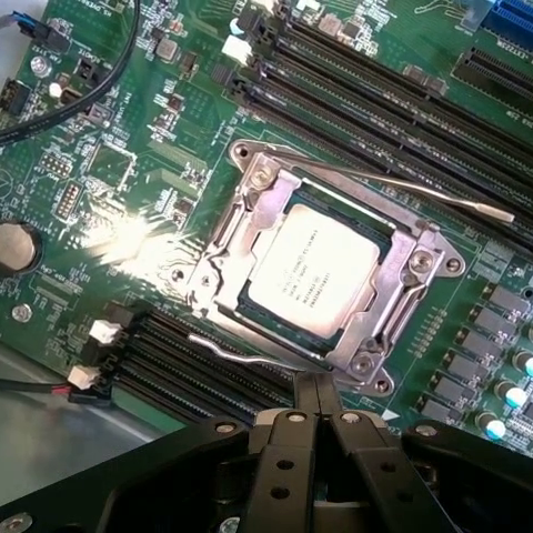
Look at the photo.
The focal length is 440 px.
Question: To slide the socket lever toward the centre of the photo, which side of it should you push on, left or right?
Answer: right

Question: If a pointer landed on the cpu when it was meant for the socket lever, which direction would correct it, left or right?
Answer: right

